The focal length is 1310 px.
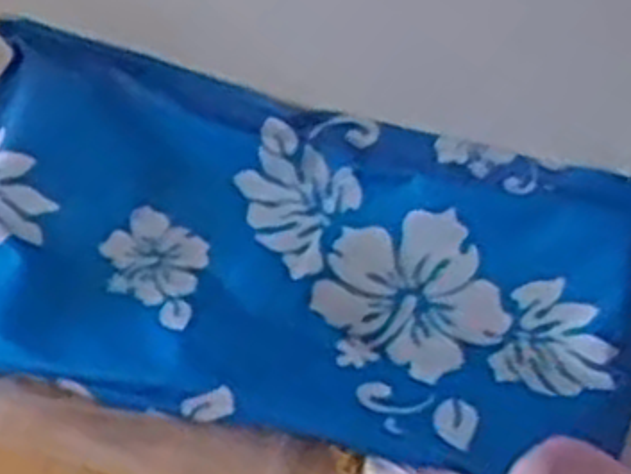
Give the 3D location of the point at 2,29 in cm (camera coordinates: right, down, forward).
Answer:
(-16.0, -10.6, 66.1)

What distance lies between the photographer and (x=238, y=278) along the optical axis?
0.65 m

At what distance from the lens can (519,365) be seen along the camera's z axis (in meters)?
0.64

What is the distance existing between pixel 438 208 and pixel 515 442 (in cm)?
11.6

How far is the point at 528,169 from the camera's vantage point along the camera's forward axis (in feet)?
2.10

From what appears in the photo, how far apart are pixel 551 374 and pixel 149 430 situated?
7.66 inches

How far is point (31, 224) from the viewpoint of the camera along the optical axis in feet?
2.13

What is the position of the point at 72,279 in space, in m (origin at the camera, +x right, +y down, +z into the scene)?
(-0.118, 0.021, 0.636)

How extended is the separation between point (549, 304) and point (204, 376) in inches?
6.74

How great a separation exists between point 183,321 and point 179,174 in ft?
0.25

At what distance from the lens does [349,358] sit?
64.1cm

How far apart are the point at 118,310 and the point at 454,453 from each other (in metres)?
0.17

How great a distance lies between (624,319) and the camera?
646mm

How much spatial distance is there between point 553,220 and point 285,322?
5.47 inches

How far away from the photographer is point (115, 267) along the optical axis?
2.123 ft

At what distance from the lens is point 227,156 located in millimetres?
657

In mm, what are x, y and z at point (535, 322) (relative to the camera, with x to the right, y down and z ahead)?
(106, 41, 647)

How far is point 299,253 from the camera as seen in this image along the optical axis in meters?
0.66
